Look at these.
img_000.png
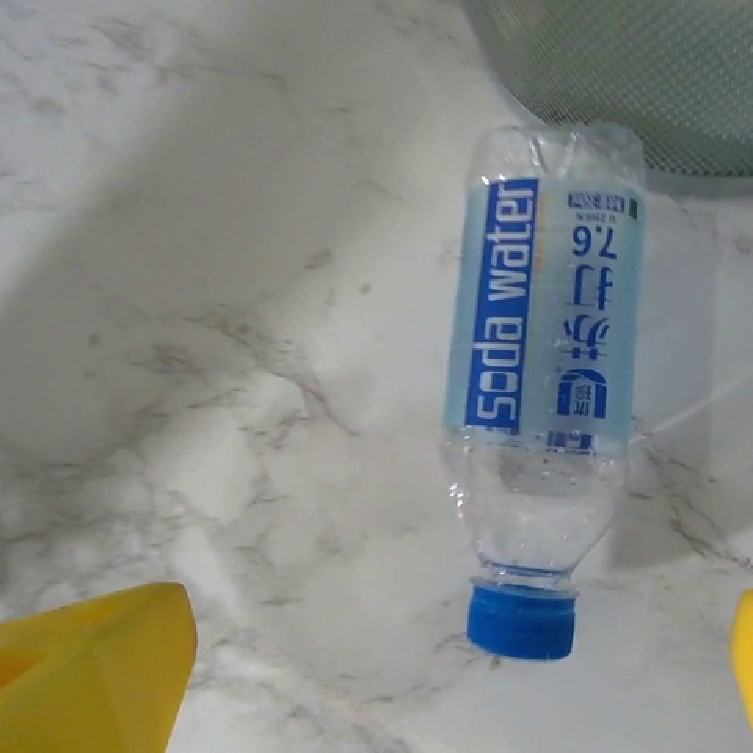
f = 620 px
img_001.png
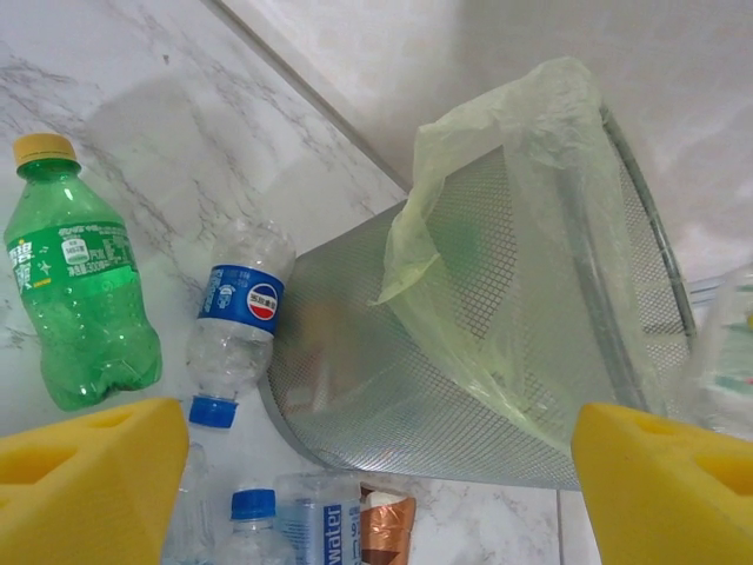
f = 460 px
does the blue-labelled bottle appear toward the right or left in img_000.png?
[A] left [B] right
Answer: [B] right
